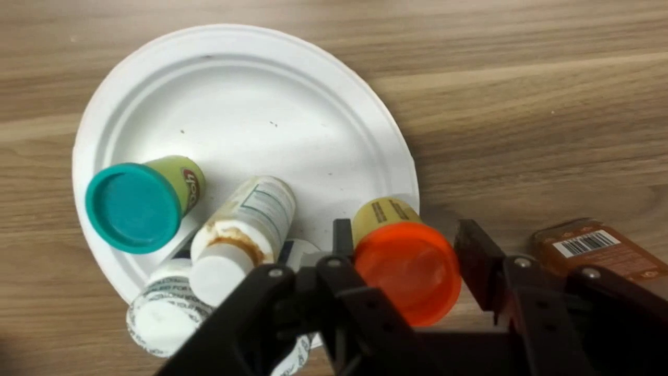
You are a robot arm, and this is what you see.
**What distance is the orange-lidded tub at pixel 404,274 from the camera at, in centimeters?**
Maybe 16 cm.

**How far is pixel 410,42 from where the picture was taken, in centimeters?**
The camera is 22 cm from pixel 410,42.

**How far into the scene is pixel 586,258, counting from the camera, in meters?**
Around 0.21 m.

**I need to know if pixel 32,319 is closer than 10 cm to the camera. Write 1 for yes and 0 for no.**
0

